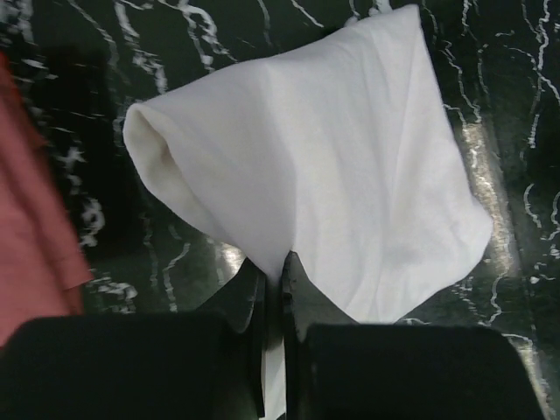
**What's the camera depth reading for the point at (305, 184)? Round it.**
13 cm

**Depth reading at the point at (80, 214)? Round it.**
29 cm

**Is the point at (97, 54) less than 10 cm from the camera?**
No

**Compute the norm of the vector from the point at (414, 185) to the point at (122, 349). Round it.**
20 cm

